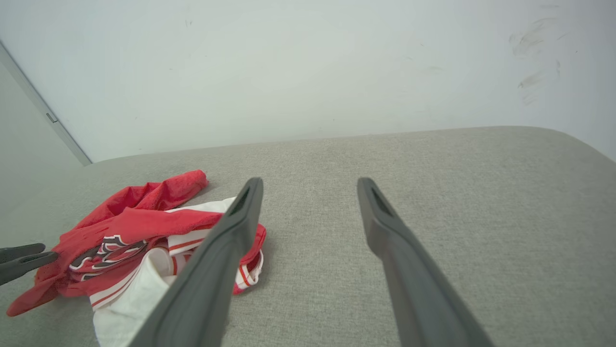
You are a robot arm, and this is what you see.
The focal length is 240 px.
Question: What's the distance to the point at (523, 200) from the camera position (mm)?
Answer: 249 millimetres

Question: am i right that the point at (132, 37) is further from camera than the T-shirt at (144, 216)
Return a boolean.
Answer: True

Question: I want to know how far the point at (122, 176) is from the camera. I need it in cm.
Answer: 47.7 centimetres

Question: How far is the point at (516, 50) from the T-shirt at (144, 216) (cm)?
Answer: 70.4 centimetres

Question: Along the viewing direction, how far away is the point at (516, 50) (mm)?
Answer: 468 millimetres

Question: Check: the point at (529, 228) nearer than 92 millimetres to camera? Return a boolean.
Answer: False

